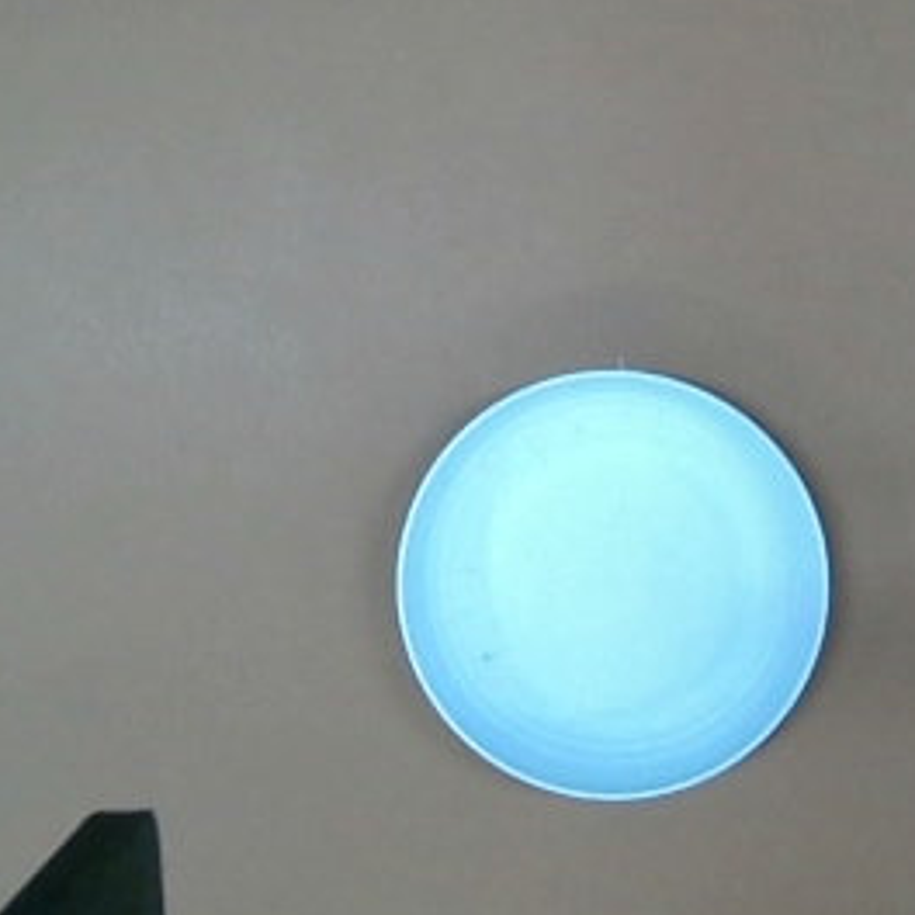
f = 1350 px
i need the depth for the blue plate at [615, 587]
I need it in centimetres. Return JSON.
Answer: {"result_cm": 63.3}
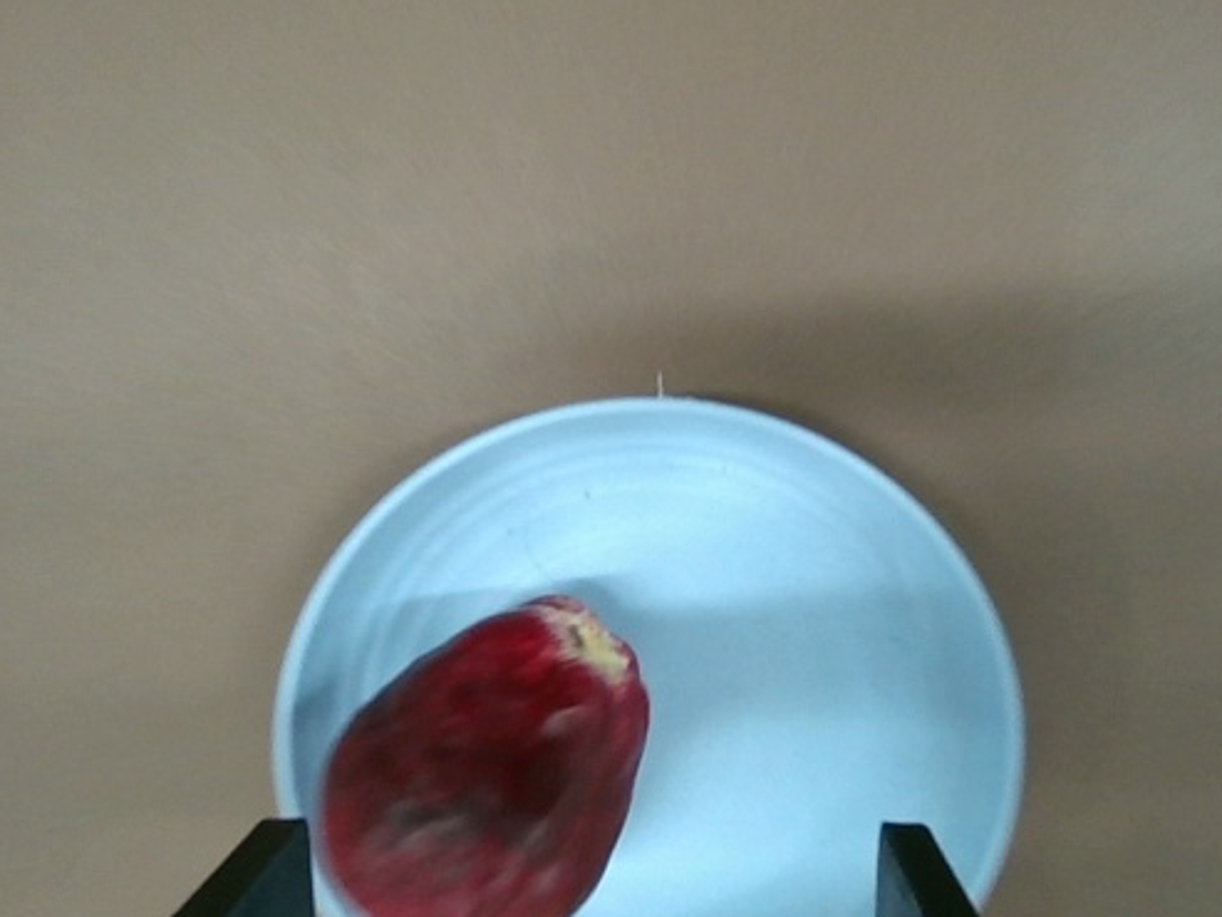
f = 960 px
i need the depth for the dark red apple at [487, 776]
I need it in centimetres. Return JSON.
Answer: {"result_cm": 20.2}
